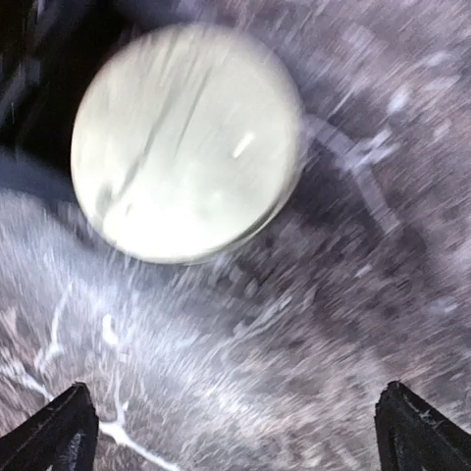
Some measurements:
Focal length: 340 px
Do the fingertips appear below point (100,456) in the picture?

No.

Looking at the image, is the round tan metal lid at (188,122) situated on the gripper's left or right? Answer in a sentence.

In this image, the round tan metal lid at (188,122) sits on the gripper's left.

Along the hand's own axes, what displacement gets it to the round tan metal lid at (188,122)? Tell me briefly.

Go 1.6 cm left, 7.5 cm up and 5.2 cm forward.

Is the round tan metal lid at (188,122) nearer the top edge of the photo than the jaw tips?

Yes.

